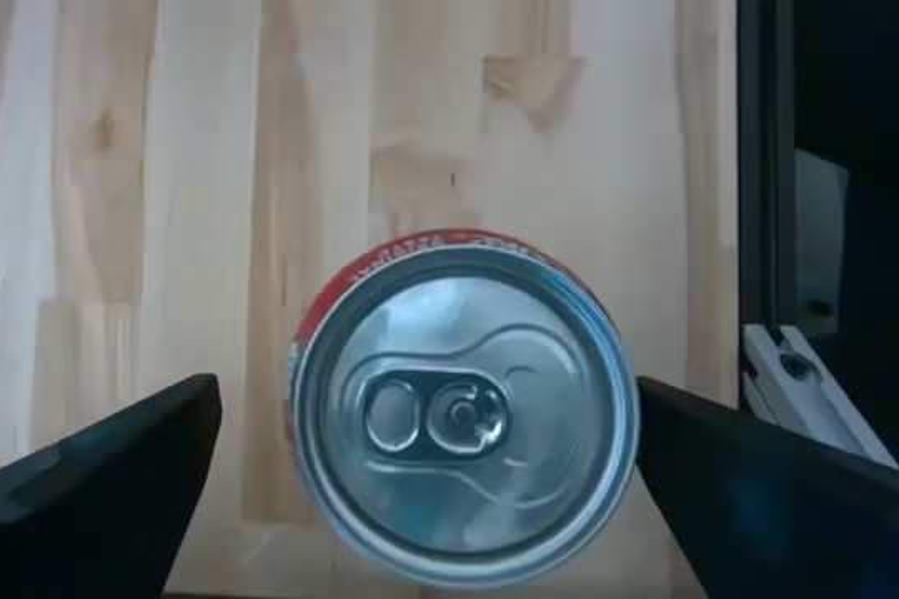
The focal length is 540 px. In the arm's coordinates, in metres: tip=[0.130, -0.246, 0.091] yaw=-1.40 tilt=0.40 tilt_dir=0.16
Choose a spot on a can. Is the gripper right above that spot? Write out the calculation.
Can: pixel (461, 398)
Going straight down, the gripper lands at: (422, 399)
Offset right in the image ≈ 0.004 m
Offset up in the image ≈ 0.002 m
Image right, in the arm's axes = (cos(yaw), sin(yaw)) = (cos(-1.40), sin(-1.40)) = (0.170, -0.985)
Image up, in the arm's axes = (-sin(yaw), cos(yaw)) = (0.985, 0.170)
Move = offset right * image right + offset up * image up = 0.004 * (0.170, -0.985) + 0.002 * (0.985, 0.170) = (0.003, -0.004) m
Goal = tip + move = (0.130, -0.246) + (0.003, -0.004) = (0.133, -0.250) m
Distance to move = sqrt(0.003^2 + (-0.004)^2) = 0.005 m
Lined up (within 0.02 m)? 0.005 < 0.02, so yes
